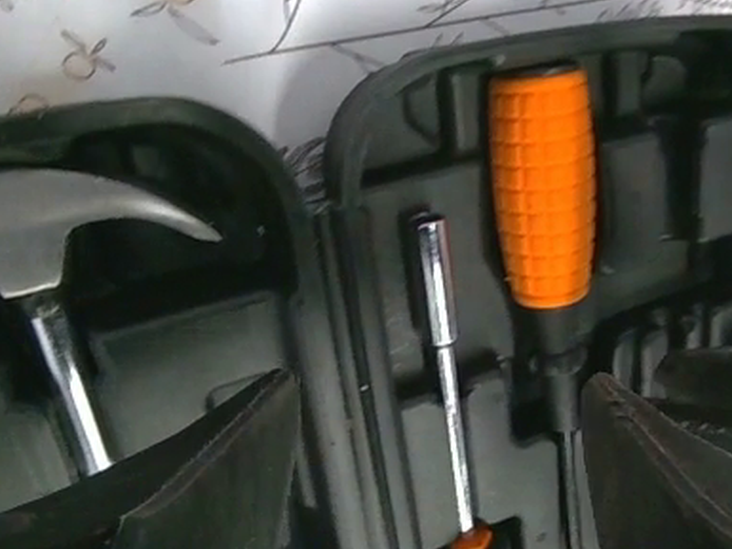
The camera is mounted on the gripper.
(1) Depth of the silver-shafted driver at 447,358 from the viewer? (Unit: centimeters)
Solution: Roughly 19.4 cm
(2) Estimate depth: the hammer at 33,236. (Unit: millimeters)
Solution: Roughly 146 mm
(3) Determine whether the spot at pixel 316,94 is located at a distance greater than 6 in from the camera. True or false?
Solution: True
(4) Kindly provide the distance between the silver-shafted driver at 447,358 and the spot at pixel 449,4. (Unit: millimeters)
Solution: Roughly 92 mm
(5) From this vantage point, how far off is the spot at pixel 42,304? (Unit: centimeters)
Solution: Roughly 15.3 cm
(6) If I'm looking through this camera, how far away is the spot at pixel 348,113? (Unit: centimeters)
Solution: Roughly 16.3 cm
